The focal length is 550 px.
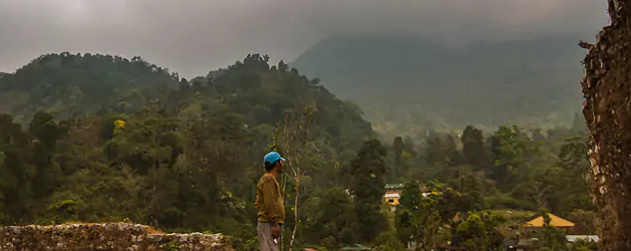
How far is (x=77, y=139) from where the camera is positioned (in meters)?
41.5

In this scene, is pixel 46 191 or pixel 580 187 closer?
pixel 46 191

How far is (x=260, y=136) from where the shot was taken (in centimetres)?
5897

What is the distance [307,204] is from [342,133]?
146 ft

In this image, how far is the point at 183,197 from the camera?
33531mm

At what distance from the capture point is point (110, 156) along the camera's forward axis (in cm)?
3891

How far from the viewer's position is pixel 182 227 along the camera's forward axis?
32004 millimetres

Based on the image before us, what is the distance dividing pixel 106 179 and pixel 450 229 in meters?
20.4

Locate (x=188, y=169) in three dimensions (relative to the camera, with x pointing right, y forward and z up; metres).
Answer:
(-8.10, 34.19, -2.80)

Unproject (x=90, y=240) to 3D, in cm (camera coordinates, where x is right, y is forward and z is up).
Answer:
(-351, 829, -178)

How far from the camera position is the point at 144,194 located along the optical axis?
32089 millimetres

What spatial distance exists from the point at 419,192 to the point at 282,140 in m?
11.4

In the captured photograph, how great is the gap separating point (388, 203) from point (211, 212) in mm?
14681

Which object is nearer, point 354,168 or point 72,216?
point 72,216

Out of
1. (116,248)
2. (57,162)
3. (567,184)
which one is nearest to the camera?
(116,248)

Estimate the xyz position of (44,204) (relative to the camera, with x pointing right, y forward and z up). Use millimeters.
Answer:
(-16397, 31932, -4784)

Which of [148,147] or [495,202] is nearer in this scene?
[148,147]

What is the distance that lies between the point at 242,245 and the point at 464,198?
48.1 feet

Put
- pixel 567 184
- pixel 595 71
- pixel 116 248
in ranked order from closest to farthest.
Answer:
pixel 595 71 < pixel 116 248 < pixel 567 184

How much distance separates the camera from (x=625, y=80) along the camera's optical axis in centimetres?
573

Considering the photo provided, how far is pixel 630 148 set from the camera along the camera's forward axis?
554 centimetres

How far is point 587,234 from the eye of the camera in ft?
109

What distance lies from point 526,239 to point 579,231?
268 inches
